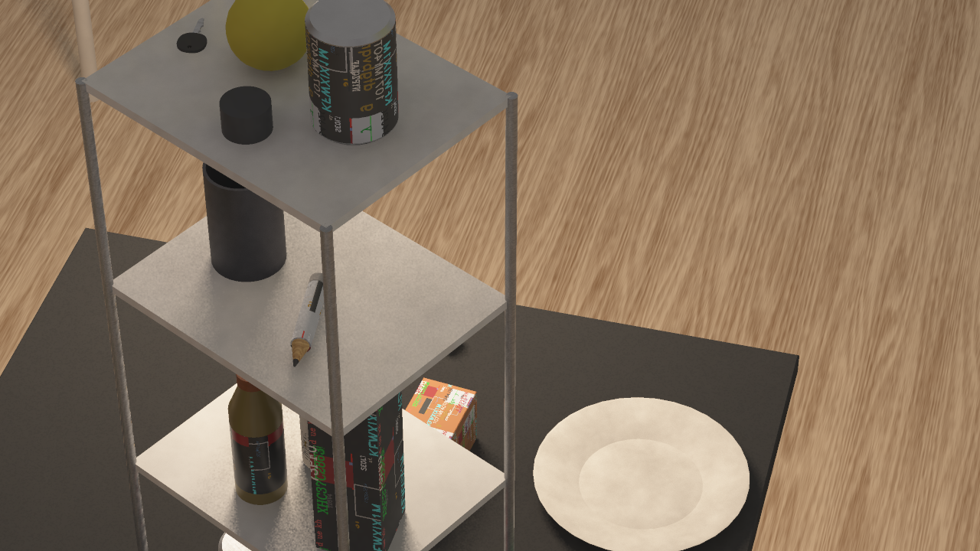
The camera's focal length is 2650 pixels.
From where the picture was taken, the key seen at column 193, row 40 is about 2.31 meters away.
The distance between the camera and the plate seen at column 641, row 475 comes out to 2.91 meters.
The distance between the lens and the spot at pixel column 605, row 456 is 2.93 meters.
The estimated distance from the marker seen at column 308, row 317 to the key seen at column 193, row 40 is 0.27 meters.
The distance between the camera and the marker seen at column 308, row 317 comes out to 2.37 meters.
The distance from the camera to the bottle seen at column 257, row 445 is 2.49 meters.
